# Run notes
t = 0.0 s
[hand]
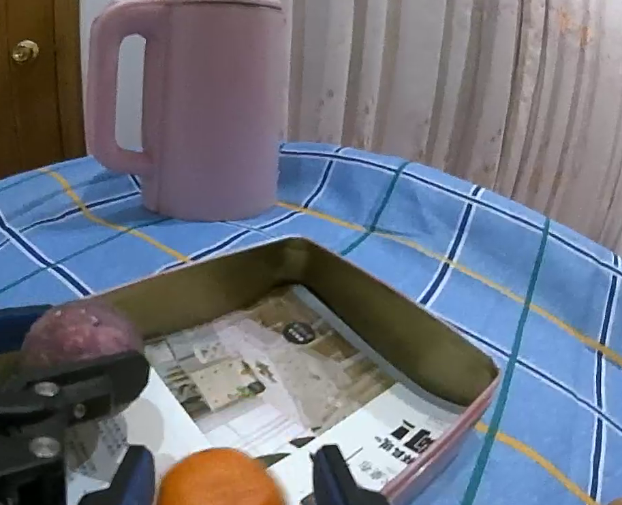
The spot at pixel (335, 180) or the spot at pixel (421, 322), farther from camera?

The spot at pixel (335, 180)

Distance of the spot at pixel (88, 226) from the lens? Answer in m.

0.335 metres

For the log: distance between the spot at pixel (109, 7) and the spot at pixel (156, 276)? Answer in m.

0.245 metres

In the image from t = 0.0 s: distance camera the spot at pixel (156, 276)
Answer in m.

0.195 metres

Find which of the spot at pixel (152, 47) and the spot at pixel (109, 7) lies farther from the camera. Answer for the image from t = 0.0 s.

The spot at pixel (152, 47)

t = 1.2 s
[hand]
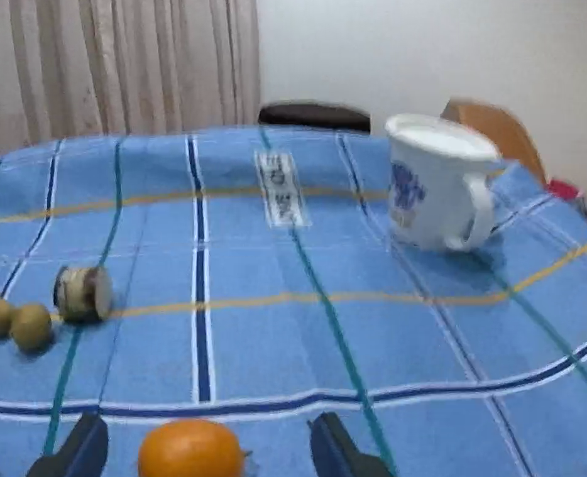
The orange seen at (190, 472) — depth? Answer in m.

0.108 metres

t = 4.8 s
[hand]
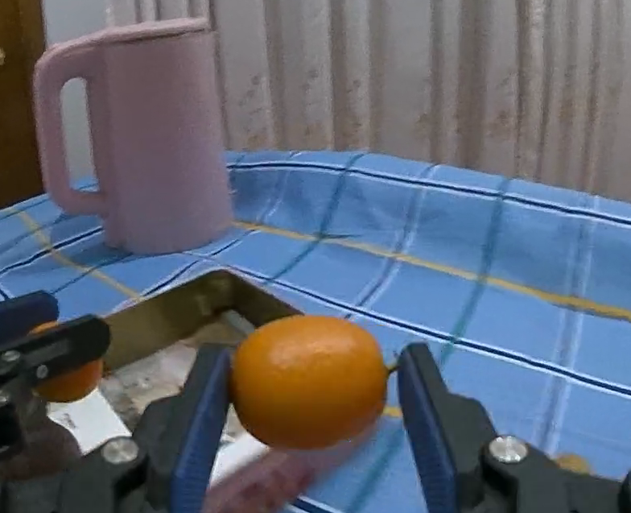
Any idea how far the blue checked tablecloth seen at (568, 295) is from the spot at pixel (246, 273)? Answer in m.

0.263 metres

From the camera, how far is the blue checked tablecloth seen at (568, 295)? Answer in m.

0.345 metres

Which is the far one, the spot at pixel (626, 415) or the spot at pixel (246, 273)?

The spot at pixel (246, 273)

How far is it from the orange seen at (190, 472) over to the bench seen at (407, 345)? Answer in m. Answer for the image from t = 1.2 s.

0.145 metres

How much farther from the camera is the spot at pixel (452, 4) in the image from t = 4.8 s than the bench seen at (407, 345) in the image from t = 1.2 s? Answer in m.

0.977 metres

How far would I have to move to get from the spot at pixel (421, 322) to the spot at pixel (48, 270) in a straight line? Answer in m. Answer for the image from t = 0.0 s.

0.255 metres

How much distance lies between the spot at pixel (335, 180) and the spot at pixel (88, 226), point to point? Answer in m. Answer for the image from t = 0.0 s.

0.249 metres

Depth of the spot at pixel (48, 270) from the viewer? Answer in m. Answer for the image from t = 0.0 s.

0.263 metres

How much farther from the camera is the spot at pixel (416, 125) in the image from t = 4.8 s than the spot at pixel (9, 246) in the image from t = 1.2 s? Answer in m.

1.011 metres

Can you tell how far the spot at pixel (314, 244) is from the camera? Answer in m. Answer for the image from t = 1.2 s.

0.309 metres

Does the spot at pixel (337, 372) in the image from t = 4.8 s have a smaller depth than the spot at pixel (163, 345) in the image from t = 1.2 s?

Yes

